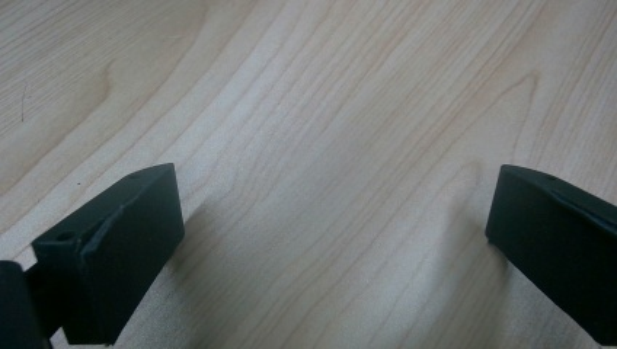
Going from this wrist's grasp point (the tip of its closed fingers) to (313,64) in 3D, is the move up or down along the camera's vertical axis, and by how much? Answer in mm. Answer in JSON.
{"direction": "up", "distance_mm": 32}

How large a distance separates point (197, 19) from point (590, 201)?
101 millimetres

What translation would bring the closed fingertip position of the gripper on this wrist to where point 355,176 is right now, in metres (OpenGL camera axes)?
(0.001, 0.001, 0.038)

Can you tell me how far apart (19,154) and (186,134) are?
3.9cm

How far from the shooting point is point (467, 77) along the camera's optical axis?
8.5cm

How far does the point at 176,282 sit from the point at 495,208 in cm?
6.6

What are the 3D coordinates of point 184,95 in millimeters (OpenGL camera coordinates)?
(-32, 21, -82)

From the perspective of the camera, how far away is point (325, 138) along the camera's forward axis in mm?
77

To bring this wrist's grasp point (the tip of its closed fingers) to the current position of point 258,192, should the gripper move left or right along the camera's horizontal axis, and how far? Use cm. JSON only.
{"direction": "left", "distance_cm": 2.1}

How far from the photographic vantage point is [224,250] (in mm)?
67

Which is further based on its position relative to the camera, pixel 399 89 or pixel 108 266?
pixel 399 89

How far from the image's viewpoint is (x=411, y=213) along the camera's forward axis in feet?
0.233

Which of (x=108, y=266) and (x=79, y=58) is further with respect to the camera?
(x=79, y=58)

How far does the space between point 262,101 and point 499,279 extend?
6.8cm

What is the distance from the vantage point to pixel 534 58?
8.8cm

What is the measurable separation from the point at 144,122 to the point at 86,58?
0.094ft

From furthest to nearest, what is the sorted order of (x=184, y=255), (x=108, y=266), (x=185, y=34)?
(x=185, y=34)
(x=184, y=255)
(x=108, y=266)

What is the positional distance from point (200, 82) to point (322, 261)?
56 mm

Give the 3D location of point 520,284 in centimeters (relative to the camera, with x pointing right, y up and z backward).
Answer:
(4.4, -2.3, -6.6)

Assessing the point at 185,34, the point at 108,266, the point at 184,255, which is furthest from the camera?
the point at 185,34

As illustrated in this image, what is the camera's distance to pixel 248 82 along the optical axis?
0.083 m

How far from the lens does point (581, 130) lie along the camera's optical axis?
8.0 centimetres

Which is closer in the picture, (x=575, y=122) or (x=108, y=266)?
(x=108, y=266)

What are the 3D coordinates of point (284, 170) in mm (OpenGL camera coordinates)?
(-6, 1, -74)

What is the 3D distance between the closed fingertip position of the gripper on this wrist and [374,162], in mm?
37

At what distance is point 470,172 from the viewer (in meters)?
0.075

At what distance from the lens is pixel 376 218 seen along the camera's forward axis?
0.230 ft
